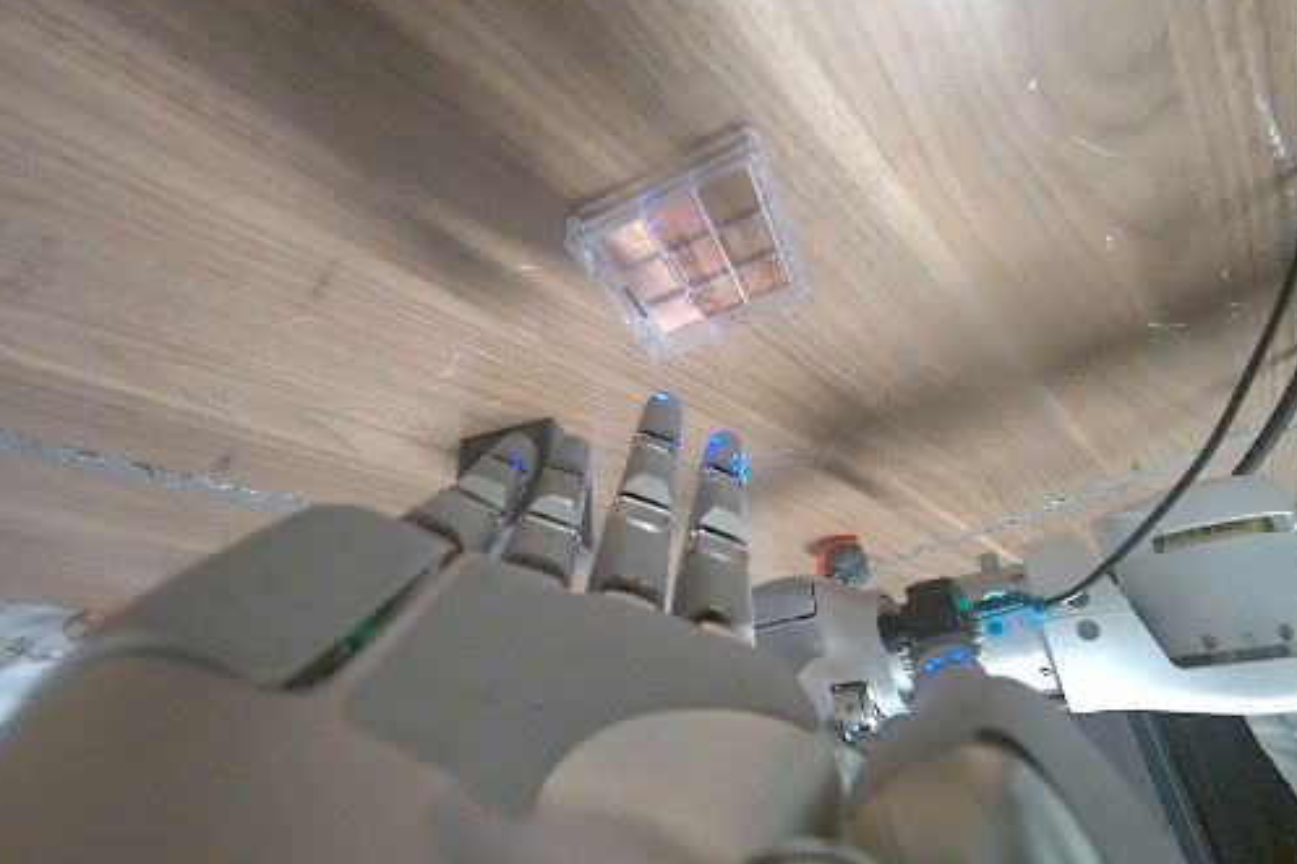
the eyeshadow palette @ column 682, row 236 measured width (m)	0.068
